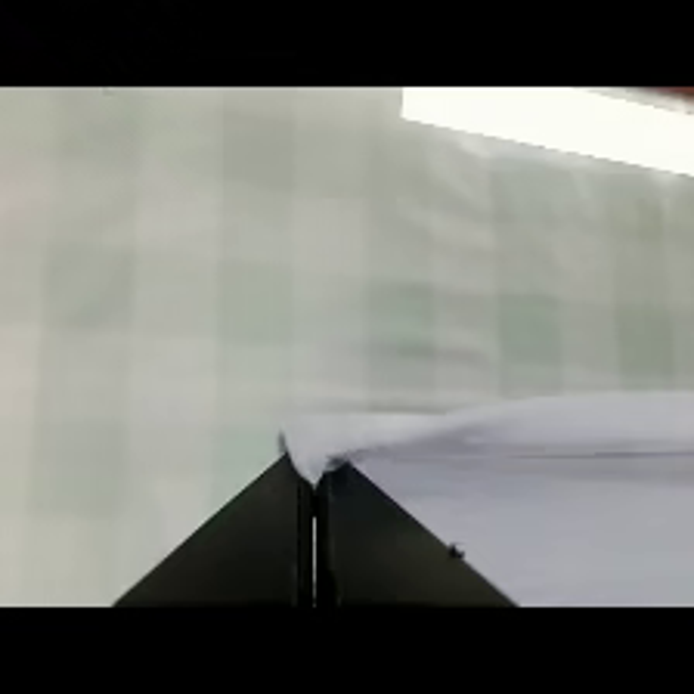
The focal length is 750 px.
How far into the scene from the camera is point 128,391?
333 mm

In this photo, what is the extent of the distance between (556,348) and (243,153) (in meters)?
0.196

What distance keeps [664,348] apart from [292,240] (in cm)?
22.5

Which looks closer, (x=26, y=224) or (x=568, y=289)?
(x=26, y=224)

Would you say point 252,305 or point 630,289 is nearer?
point 252,305

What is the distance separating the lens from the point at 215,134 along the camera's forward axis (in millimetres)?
370

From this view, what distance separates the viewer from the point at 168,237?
0.353 m

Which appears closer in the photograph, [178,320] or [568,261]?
[178,320]

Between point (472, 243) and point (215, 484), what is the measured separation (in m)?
0.188

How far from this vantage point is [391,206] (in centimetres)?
39.3

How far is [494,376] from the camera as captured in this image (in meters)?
0.390

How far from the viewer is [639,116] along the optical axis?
0.456 metres

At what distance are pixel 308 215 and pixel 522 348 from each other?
0.134 metres

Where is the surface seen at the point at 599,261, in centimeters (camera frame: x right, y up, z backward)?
(15.8, 5.6, -42.6)

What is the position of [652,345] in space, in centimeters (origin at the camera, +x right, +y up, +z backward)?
(18.8, 0.8, -42.5)

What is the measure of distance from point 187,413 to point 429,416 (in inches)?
4.69

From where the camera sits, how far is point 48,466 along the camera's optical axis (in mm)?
316

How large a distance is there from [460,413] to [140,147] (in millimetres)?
203

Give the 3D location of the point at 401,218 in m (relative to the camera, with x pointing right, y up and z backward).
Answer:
(0.041, 0.074, -0.393)

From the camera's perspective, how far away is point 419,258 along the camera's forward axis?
0.392m

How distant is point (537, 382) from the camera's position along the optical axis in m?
0.397
